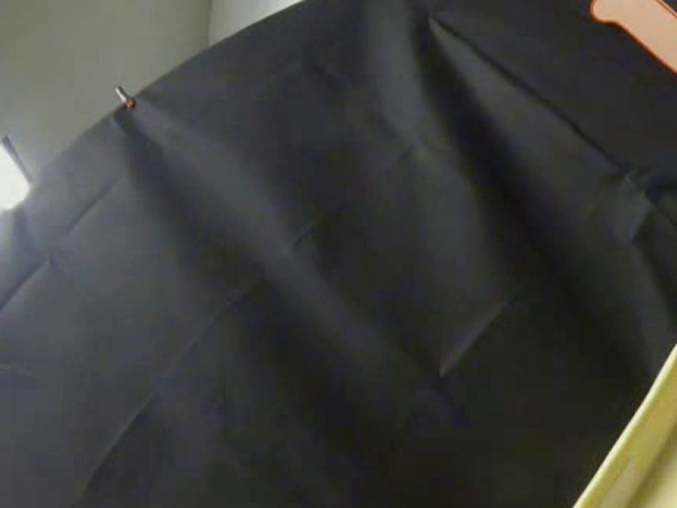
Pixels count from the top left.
Q: How far is point (182, 122) from me, looking through this camera? Roughly is fine. Answer in a sentence.
A: The range from the camera to point (182, 122) is 105 cm.
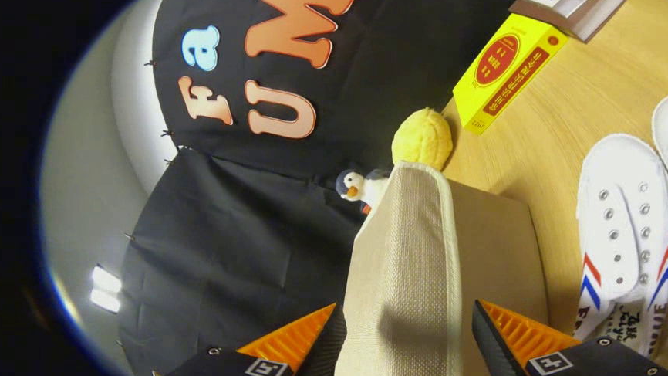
Q: How far is point (342, 161) from me, looking through this camera? Roughly is fine. Answer in a sentence.
A: The range from the camera to point (342, 161) is 116 cm.
